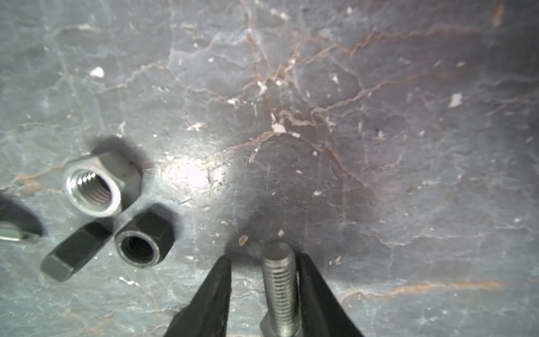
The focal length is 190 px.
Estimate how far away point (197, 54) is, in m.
0.07
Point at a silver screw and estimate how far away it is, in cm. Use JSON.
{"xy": [279, 257], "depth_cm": 8.4}
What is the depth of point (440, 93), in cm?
6.7
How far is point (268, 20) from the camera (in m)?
0.06
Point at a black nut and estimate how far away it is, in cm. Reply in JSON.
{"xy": [154, 240], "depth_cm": 8.2}
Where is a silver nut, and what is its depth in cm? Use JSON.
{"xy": [100, 174], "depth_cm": 7.2}
